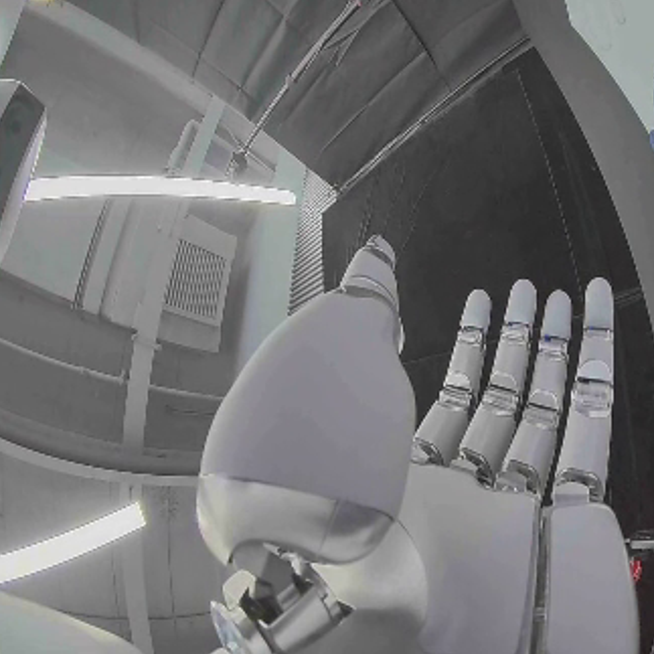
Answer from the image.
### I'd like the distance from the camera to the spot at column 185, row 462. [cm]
I'd estimate 162 centimeters.

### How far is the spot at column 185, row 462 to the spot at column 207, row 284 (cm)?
Best guess: 96 centimeters.

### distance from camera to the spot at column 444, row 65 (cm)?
Approximately 81 centimeters.

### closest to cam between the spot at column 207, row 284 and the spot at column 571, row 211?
The spot at column 571, row 211 is in front.

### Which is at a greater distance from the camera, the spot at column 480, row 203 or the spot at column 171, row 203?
The spot at column 171, row 203 is further.

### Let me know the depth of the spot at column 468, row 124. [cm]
It's 76 centimeters away.

